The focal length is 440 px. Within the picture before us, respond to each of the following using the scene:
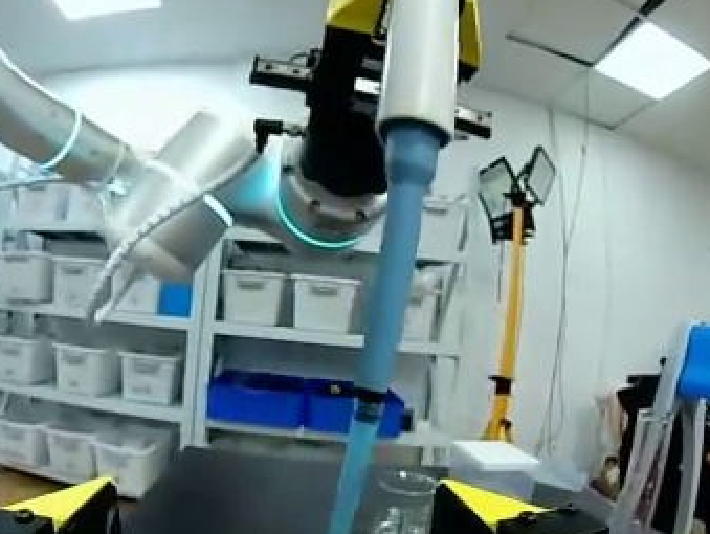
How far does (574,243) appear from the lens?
8.711 feet

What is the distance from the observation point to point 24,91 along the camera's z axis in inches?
16.41

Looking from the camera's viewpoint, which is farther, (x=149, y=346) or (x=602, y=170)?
(x=602, y=170)

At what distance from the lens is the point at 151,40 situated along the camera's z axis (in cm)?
226.4

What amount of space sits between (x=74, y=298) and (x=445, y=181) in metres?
2.120

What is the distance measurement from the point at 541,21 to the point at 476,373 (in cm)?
199.2

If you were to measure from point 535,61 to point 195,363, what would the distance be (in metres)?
2.497

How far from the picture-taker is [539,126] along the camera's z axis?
2724mm

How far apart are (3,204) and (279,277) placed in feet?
5.199

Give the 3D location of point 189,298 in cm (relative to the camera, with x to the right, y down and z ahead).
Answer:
(-73.1, 13.0, 186.4)

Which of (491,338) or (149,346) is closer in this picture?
(149,346)

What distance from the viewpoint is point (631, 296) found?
8.786 ft

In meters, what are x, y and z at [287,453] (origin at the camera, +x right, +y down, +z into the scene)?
(-0.309, 0.898, 1.986)

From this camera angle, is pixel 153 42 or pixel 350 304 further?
pixel 153 42

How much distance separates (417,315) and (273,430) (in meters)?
0.797

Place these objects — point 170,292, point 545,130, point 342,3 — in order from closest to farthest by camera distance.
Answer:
point 342,3 < point 170,292 < point 545,130

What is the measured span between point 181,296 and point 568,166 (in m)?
2.534

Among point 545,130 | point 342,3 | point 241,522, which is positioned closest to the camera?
point 342,3

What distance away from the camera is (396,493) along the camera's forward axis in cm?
38.0

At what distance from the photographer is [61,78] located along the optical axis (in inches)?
94.90

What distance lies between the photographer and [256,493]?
51.9 cm

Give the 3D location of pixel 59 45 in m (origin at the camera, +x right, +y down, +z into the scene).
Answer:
(-1.775, -1.528, 2.116)

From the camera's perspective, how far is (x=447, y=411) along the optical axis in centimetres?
224.8
